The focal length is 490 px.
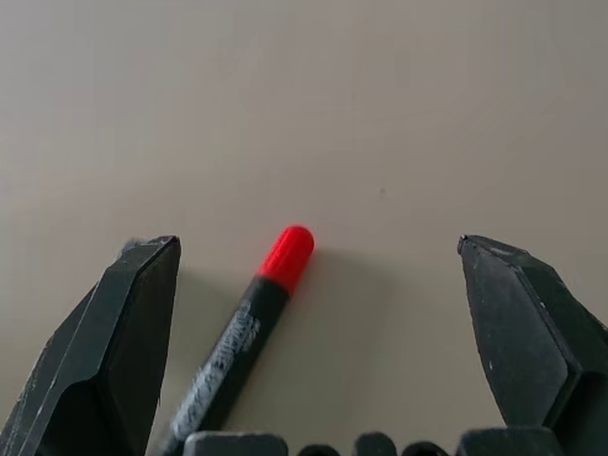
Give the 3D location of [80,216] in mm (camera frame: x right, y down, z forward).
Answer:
(-117, -6, 247)

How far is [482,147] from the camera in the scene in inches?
10.26

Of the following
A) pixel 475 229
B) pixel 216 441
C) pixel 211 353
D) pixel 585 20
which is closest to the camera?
pixel 216 441

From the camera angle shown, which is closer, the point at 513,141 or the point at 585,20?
the point at 513,141

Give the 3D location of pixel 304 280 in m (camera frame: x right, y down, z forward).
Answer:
(0.000, 0.024, 0.220)

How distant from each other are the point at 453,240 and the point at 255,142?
118 mm

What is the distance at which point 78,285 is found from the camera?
225mm

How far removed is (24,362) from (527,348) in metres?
0.201

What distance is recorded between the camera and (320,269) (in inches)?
8.79

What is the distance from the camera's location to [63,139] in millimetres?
278

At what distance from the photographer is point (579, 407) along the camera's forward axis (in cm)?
8.1

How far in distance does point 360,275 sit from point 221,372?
2.98 inches

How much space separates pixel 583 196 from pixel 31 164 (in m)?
0.293

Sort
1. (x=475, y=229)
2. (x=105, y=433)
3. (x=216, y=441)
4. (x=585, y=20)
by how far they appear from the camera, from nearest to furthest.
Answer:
1. (x=216, y=441)
2. (x=105, y=433)
3. (x=475, y=229)
4. (x=585, y=20)

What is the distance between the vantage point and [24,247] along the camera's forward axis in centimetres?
23.7

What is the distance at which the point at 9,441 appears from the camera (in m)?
0.065

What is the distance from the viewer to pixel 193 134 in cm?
27.6

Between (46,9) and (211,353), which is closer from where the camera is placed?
(211,353)

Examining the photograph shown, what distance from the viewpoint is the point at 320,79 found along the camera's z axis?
11.74 inches

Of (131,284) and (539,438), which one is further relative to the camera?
(131,284)

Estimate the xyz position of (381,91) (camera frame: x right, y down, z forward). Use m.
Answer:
(0.046, -0.081, 0.289)

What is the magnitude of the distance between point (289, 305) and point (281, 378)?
0.033 metres

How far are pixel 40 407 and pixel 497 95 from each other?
0.921ft
